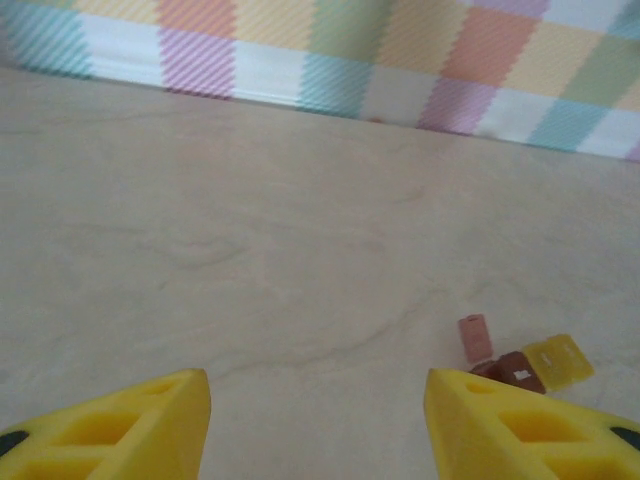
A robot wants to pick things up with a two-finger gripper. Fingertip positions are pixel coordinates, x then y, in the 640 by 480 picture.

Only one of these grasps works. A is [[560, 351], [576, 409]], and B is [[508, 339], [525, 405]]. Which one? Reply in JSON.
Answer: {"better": "B", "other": "finger_hits_object"}

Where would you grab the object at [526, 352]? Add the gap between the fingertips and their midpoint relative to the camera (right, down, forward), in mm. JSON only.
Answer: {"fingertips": [[509, 342], [521, 400]], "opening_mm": 53, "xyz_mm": [182, 117, 353]}

